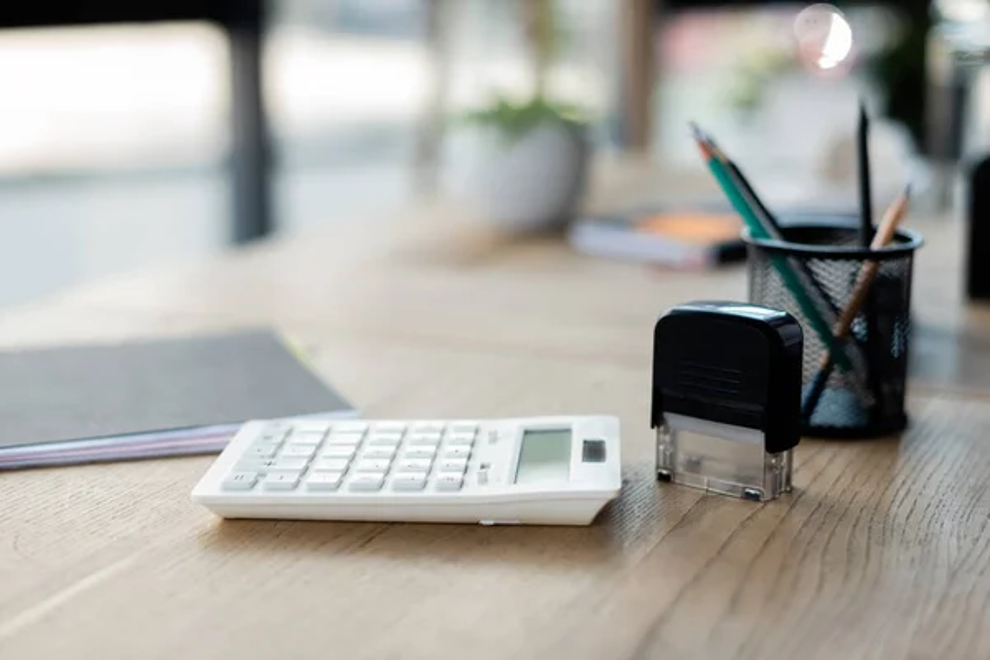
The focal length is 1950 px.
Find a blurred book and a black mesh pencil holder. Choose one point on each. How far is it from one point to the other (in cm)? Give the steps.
Blurred book: at (662, 236), depth ≈ 129.2 cm
Black mesh pencil holder: at (872, 335), depth ≈ 85.9 cm
Difference across the image ≈ 8.4 cm
Depth difference = 129.2 - 85.9 = 43.3 cm
Total distance = √(difference across the image² + depth difference²) = √(8.4² + 43.3²) = 44.1 cm
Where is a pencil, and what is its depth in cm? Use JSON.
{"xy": [867, 241], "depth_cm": 89.6}
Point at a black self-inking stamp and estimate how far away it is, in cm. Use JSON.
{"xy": [726, 398], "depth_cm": 77.8}
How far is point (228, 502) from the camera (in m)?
0.764
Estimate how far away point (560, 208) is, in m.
1.418
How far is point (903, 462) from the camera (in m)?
0.842
